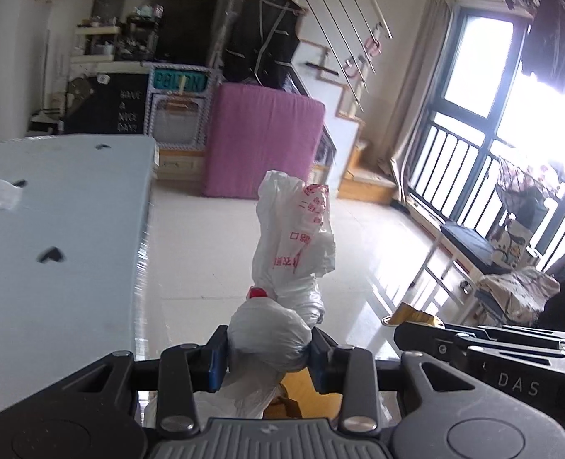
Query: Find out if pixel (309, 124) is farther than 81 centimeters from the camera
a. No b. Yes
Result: b
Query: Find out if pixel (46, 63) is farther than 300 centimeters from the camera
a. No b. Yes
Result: a
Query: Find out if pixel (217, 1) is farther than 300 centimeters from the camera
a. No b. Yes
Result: a
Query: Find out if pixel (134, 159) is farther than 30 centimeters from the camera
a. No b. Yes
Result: b
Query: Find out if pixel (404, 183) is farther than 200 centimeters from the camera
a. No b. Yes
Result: b
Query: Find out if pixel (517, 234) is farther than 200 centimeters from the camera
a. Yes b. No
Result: b
